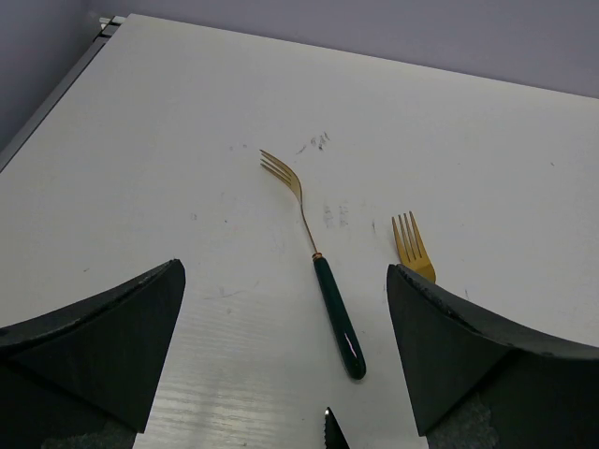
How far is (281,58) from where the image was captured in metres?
0.420

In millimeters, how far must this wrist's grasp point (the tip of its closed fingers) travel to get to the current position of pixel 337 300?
107

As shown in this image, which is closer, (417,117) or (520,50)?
(417,117)

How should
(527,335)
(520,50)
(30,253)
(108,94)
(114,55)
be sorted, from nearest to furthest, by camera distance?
(527,335) → (30,253) → (108,94) → (114,55) → (520,50)

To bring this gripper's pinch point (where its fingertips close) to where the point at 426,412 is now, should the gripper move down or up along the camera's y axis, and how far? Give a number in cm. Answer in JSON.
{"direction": "down", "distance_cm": 3.6}

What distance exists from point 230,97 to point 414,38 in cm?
23.8

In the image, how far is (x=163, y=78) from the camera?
37.3 centimetres

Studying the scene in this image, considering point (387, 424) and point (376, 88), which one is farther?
point (376, 88)

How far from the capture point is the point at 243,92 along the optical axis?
14.81 inches

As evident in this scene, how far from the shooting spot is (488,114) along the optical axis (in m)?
0.409

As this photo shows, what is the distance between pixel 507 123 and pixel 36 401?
1.524 feet

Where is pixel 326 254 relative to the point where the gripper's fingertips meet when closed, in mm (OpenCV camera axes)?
(27, 3, 127)

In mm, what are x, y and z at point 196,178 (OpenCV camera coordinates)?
(-84, -40, 302)

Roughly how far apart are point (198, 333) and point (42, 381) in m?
0.166

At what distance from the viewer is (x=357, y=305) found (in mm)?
256

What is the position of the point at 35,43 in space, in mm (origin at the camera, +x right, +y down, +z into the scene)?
(-266, -186, 367)

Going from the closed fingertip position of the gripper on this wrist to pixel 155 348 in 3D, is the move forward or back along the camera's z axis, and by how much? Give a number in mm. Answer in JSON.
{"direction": "back", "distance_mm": 26}

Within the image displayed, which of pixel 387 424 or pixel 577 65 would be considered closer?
pixel 387 424

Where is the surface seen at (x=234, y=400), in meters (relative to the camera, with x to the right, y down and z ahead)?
(-0.037, 0.101, 0.211)

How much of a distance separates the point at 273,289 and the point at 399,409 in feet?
0.356

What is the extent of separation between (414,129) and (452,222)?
118 millimetres

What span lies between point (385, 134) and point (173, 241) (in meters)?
0.229

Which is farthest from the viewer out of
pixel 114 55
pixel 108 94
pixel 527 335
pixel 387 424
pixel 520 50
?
pixel 520 50

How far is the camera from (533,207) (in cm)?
33.4

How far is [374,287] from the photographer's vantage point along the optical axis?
0.871 feet

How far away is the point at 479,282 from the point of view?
0.915 ft

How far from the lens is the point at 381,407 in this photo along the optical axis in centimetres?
21.9
